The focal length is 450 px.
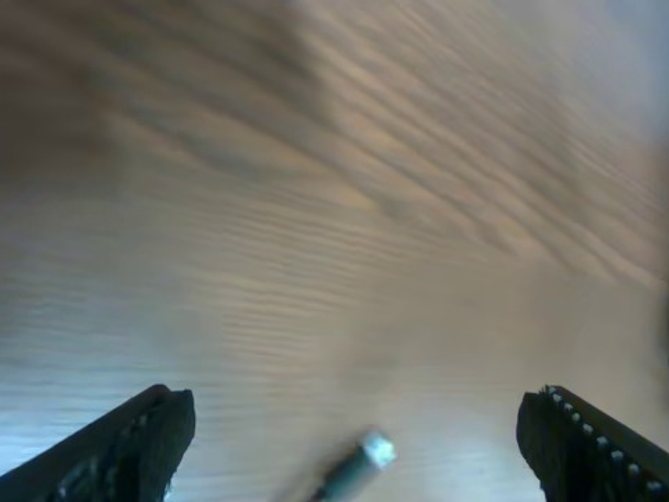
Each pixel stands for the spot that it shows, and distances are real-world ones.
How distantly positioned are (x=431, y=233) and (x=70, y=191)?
16.7 cm

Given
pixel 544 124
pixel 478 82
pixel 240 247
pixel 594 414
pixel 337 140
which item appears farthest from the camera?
pixel 544 124

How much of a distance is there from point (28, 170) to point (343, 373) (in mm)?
151

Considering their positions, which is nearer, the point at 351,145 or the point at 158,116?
the point at 158,116

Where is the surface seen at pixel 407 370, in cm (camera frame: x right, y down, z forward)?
(4.0, 6.5, 24.7)

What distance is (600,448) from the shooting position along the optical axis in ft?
0.228

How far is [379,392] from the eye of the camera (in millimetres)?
236

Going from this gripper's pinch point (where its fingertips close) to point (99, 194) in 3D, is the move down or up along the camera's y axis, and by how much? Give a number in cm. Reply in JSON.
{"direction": "up", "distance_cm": 5.2}

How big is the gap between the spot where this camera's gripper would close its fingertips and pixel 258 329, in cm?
10.2

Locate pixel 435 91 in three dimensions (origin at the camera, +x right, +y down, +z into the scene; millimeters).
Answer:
(53, -83, 233)

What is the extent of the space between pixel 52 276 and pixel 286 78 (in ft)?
0.365

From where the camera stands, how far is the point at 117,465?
7.5 cm

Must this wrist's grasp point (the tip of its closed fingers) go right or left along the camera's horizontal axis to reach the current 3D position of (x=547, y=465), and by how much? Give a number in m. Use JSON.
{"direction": "right", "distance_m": 0.039}

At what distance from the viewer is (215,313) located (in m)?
0.180

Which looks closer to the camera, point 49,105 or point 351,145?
point 49,105

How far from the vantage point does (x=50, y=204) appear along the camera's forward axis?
14.5 cm

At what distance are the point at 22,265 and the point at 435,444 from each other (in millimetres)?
229

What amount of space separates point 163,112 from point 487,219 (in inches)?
7.50

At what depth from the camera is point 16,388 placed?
146 millimetres

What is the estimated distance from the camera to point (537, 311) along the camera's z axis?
31.7 cm

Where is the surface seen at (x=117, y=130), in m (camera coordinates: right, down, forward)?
(-0.071, -0.040, 0.153)

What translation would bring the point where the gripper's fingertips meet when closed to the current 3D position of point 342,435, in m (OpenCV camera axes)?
(0.000, 0.058, 0.130)

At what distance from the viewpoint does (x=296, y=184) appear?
7.60 inches

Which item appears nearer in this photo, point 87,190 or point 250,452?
point 87,190

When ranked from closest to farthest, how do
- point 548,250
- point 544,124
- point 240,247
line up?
1. point 240,247
2. point 544,124
3. point 548,250

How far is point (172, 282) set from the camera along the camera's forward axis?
0.554 ft

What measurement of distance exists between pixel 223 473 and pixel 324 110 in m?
0.159
